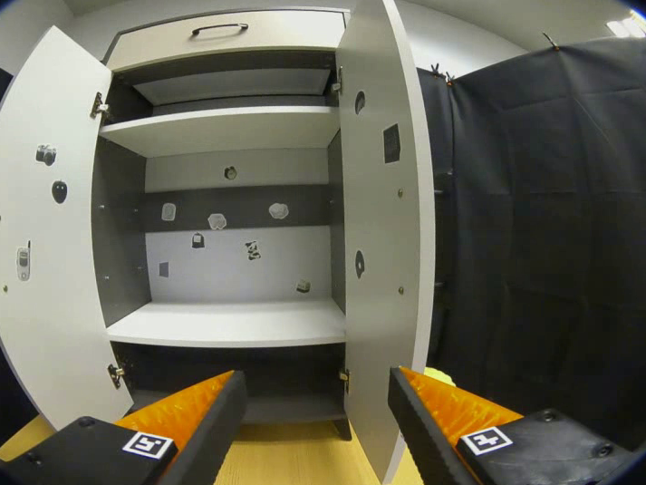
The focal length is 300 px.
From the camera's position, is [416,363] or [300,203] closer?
[416,363]

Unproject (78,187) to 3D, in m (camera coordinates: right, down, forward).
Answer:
(-0.440, -0.115, 0.376)

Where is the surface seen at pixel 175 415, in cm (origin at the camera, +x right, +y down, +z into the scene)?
(-5.9, 8.0, 8.7)

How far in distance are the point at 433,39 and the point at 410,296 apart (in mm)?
1378

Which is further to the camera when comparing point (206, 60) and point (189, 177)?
point (189, 177)

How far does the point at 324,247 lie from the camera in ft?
2.48

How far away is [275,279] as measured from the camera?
2.425ft

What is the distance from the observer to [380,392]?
0.991 feet

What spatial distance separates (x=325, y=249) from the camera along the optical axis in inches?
29.79

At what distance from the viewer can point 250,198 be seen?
2.359 ft

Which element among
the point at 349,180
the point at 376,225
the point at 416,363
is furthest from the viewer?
the point at 349,180

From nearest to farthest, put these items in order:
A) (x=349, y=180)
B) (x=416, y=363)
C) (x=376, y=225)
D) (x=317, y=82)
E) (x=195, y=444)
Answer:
(x=195, y=444) < (x=416, y=363) < (x=376, y=225) < (x=349, y=180) < (x=317, y=82)

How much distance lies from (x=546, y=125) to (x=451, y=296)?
2.312 ft

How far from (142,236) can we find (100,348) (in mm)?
371

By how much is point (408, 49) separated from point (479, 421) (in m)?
0.32

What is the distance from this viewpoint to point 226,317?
1.918 feet

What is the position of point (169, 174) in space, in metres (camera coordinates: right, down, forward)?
(-0.408, -0.207, 0.679)

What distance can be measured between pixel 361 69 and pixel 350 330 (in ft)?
1.47

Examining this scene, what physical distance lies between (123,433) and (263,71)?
742mm

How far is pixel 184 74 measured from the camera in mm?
518

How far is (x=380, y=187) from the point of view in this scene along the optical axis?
300 millimetres

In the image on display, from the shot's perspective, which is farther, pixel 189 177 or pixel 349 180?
pixel 189 177

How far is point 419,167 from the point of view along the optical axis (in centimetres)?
21.2
